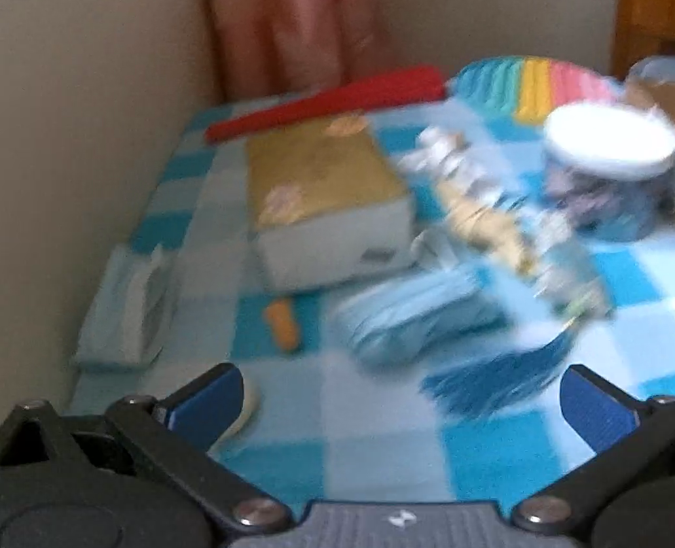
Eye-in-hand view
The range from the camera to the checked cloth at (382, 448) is 0.219 m.
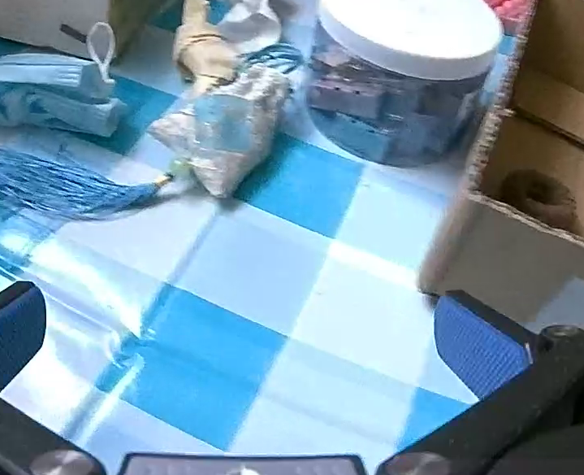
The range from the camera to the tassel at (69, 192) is 0.265 m.
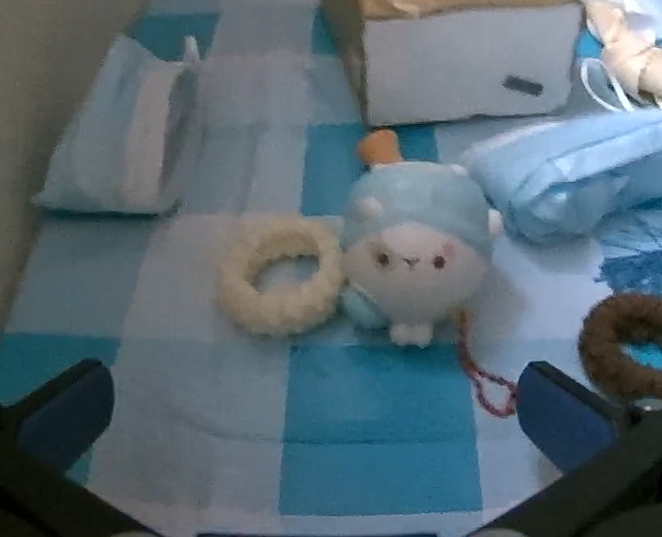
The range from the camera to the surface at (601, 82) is 0.277 m.
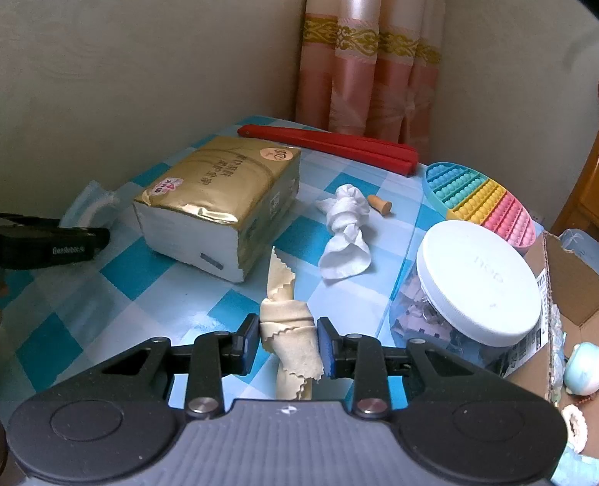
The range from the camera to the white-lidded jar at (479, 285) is 0.141 m.
